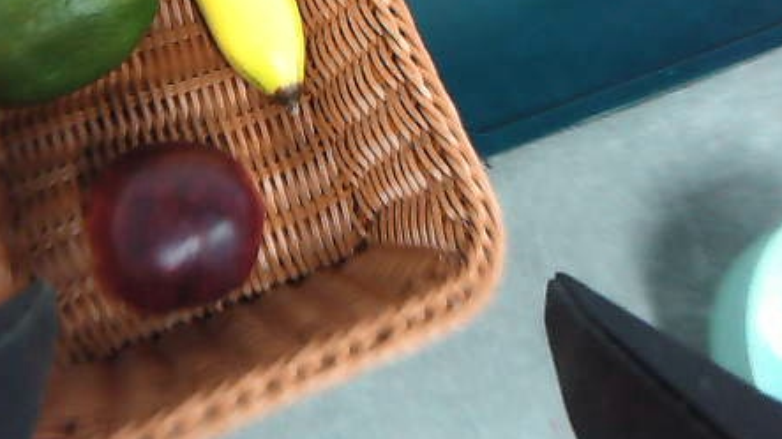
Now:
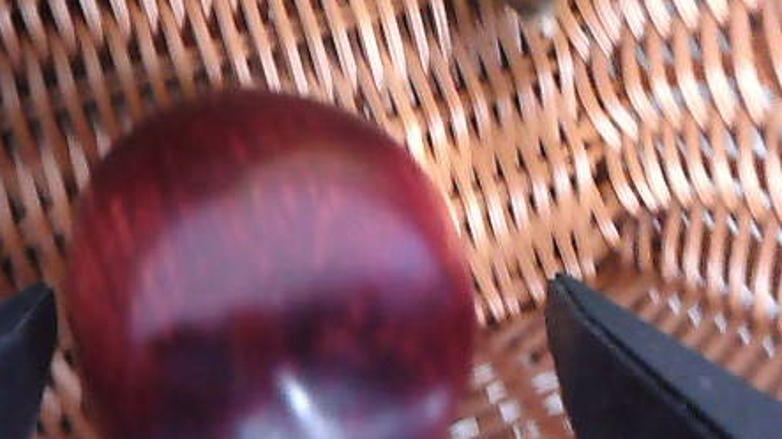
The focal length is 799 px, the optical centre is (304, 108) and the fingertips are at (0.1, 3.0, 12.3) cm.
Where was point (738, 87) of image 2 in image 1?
[389, 140]
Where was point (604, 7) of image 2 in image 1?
[337, 117]
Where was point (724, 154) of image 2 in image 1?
[392, 173]
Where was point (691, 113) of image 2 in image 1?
[378, 158]
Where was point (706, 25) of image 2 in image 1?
[372, 113]
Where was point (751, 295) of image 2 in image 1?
[412, 239]
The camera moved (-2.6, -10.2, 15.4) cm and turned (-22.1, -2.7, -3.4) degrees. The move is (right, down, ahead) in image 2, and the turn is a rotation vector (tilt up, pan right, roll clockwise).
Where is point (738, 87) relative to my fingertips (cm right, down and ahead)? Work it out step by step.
In image 1: (389, 140)
Lens distortion: small
Corrected for the turn = (389, 140) rotated by (22.1, 2.7, 3.4) degrees = (442, -174)
Shift in x = 442 - 738 = -296 px
Pixels from centre = 442 - 304 = 138 px
Depth = (focal length * move right - pixels from centre * move ahead) / shift = (799 * (-2.6) - 138 * 15.4) / (-296) = (-2077.4 - 2125.2) / (-296) = -4202.6 / (-296) = 14.2 cm
Right of the camera = (x - centre x) * depth / focal length = (738 - 304) * 14.2 / 799 = 7.7 cm
Down from the camera = (y - centre y) * depth / focal length = (87 - 108) * 14.2 / 799 = -0.4 cm
Offset = (right, down, depth) - fingertips = (7.7, -0.4, 14.2) - (0.1, 3.0, 12.3) = (7.6, -3.4, 1.9) cm
Is that point where the fingertips would close? no
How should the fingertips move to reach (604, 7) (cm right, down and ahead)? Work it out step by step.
In image 1: (337, 117)
Lens distortion: small
Corrected for the turn = (337, 117) rotated by (22.1, 2.7, 3.4) degrees = (388, -203)
Shift in x = 388 - 604 = -216 px
Pixels from centre = 388 - 304 = 84 px
Depth = (focal length * move right - pixels from centre * move ahead) / shift = (799 * (-2.6) - 84 * 15.4) / (-216) = (-2077.4 - 1293.6) / (-216) = -3371 / (-216) = 15.6 cm
Right of the camera = (x - centre x) * depth / focal length = (604 - 304) * 15.6 / 799 = 5.9 cm
Down from the camera = (y - centre y) * depth / focal length = (7 - 108) * 15.6 / 799 = -2.0 cm
Offset = (right, down, depth) - fingertips = (5.9, -2.0, 15.6) - (0.1, 3.0, 12.3) = (5.8, -5.0, 3.3) cm
Is that point where the fingertips would close? no
